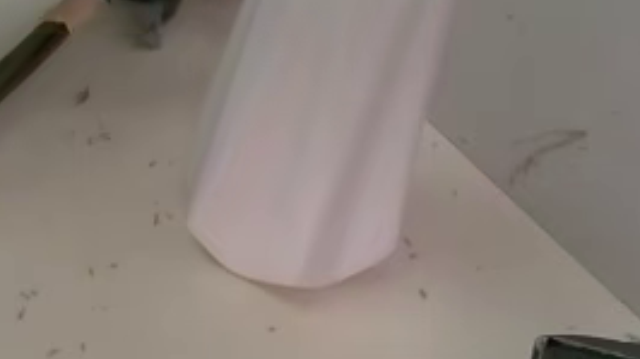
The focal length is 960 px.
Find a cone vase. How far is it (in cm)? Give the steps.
Pixel: (335, 49)
Edge pixels: (239, 15), (438, 63)
Span in the image = sqrt((438 - 239)^2 + (63 - 15)^2) = 205 px
Real span ≈ 5.7 cm
Depth = focal length * real span / span in the image = 960 * 5.7 / 205 = 26.7 cm
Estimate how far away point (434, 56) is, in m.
0.264
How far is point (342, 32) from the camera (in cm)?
25.2
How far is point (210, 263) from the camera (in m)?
0.318
